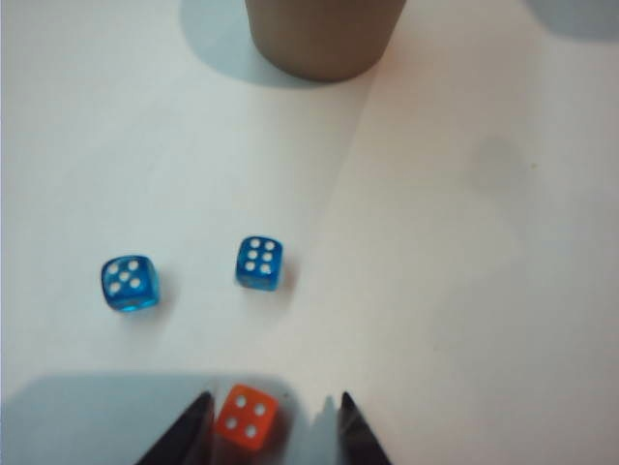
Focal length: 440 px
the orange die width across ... 12 mm
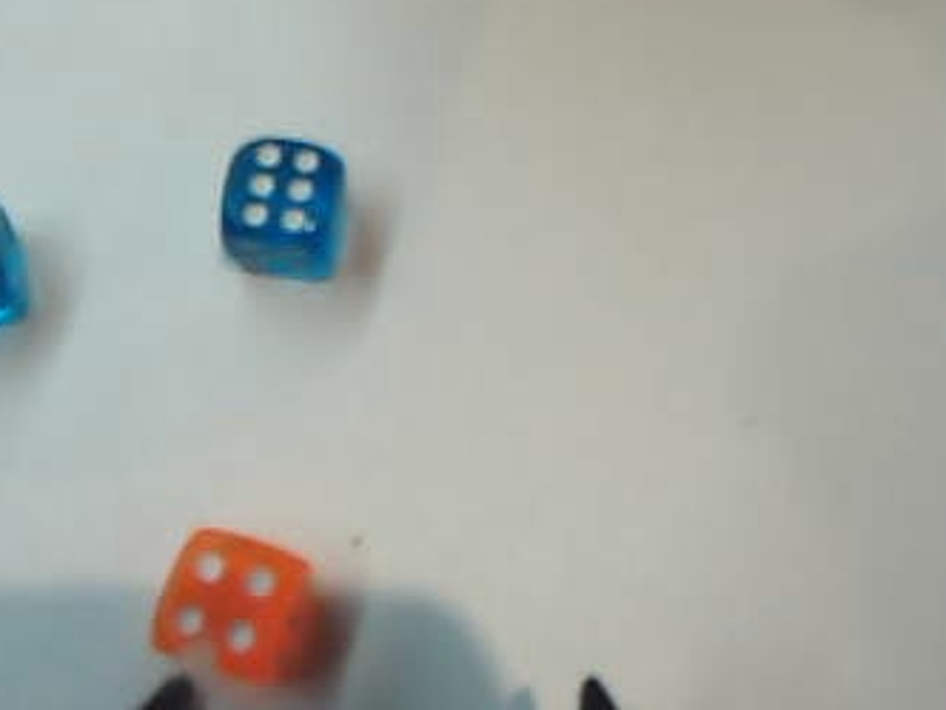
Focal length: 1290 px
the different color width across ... 16 mm
